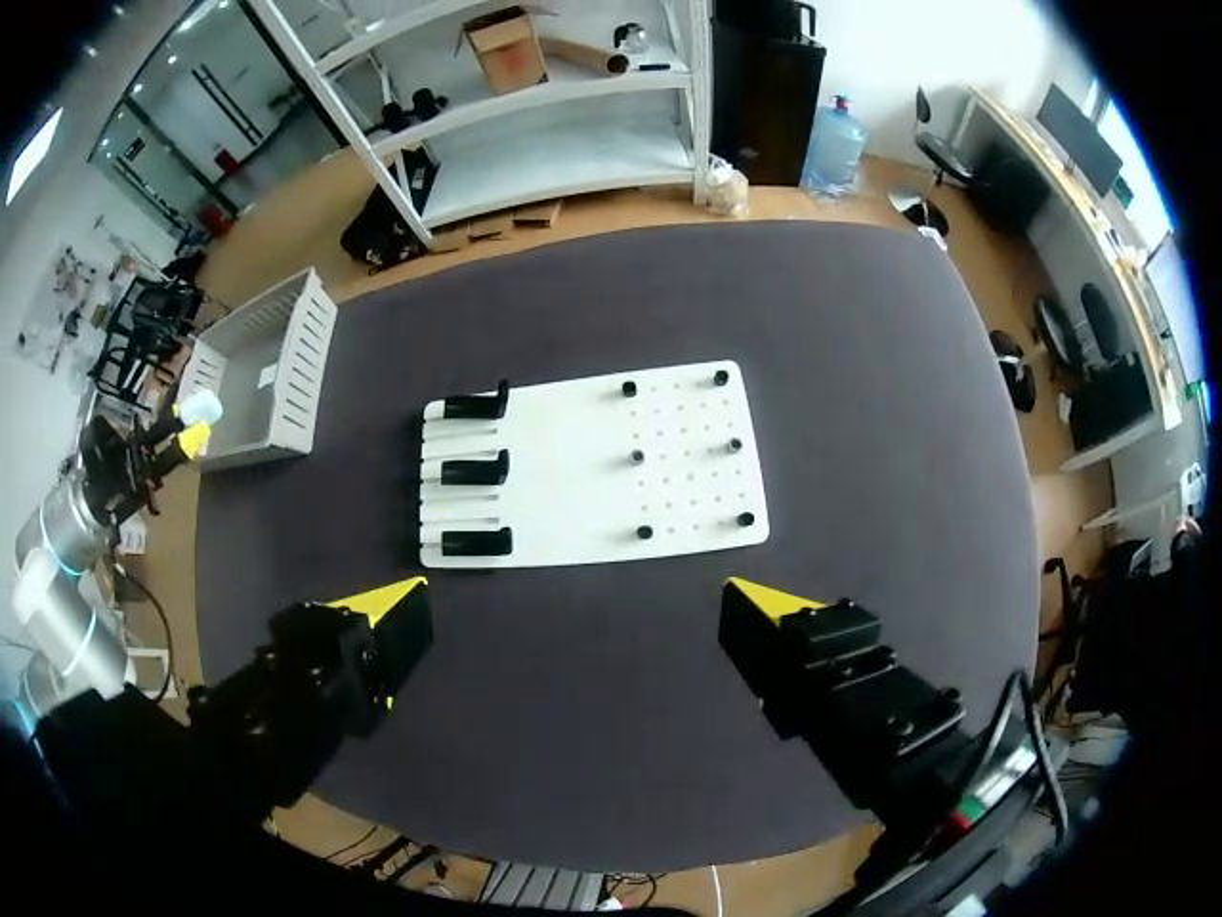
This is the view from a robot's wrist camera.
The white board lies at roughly 12.9 inches from the camera.
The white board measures 6.2 inches across.
